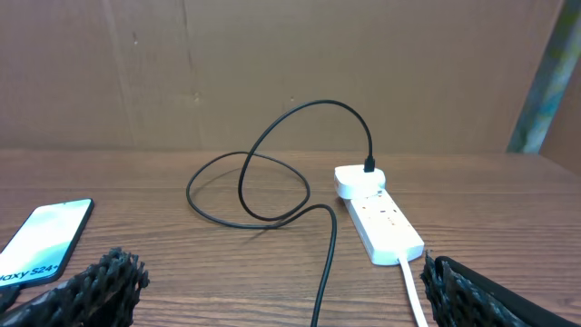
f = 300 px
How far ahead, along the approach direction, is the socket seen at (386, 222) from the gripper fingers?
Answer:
236mm.
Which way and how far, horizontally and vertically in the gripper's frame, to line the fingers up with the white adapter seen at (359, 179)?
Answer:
Right 99mm and down 123mm.
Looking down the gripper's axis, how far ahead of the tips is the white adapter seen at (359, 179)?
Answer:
296mm.
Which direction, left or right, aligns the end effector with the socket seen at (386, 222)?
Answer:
Right.
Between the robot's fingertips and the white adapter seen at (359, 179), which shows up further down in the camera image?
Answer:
The robot's fingertips.
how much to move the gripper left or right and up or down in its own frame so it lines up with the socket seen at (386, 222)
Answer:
Right 123mm and down 153mm.
